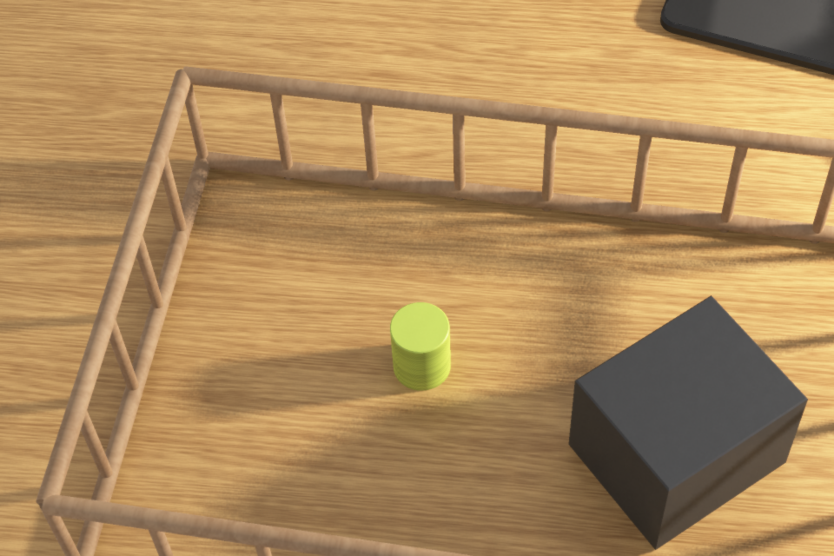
Based on this photo, what's the distance between the box at (684,420) and the spot at pixel (166,525)?
Approx. 237 millimeters
camera distance: the box at (684,420) less than the spot at pixel (34,3)? Write 1 for yes and 0 for no.
1
what is distance of the cylinder at (420,346) to the camera
Approx. 800 millimeters
Distance of the spot at pixel (252,486) from camera < 600 millimeters? Write 1 for yes and 0 for no.
0
how far away is the spot at pixel (166,525) from the camera in this shot
Approx. 705 millimeters
quick q: the spot at pixel (729,367) farther from cam than the spot at pixel (331,21)? Write 1 for yes and 0 for no.
0
What depth does the camera see the spot at pixel (673,420) at?
Approx. 742 millimeters
